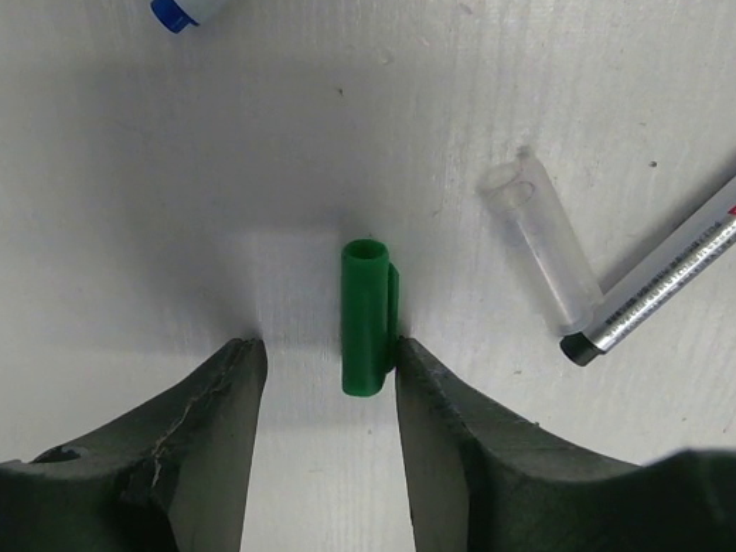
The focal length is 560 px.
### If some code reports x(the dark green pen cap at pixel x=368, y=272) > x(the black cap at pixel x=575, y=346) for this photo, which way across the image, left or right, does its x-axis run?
left

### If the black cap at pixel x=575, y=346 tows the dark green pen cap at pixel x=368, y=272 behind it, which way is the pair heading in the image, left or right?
right

